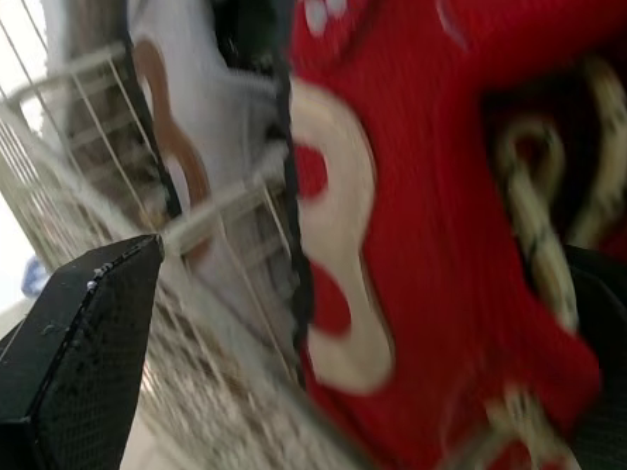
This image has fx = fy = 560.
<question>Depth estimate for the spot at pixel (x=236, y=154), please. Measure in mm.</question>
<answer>140</answer>
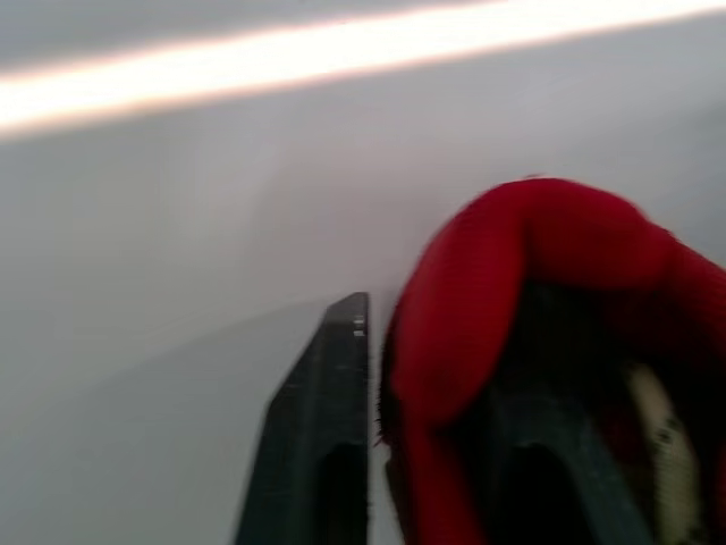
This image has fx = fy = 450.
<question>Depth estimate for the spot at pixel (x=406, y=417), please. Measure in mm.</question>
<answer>66</answer>
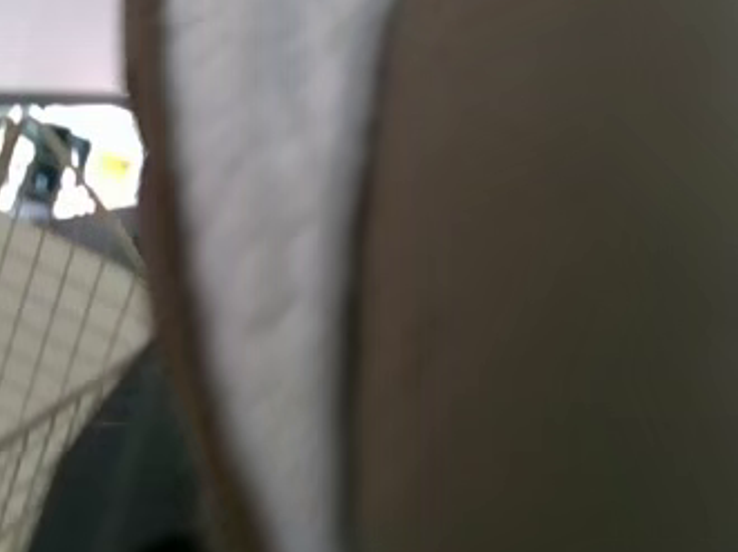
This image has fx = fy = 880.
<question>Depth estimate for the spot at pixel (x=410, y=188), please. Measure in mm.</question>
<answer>66</answer>
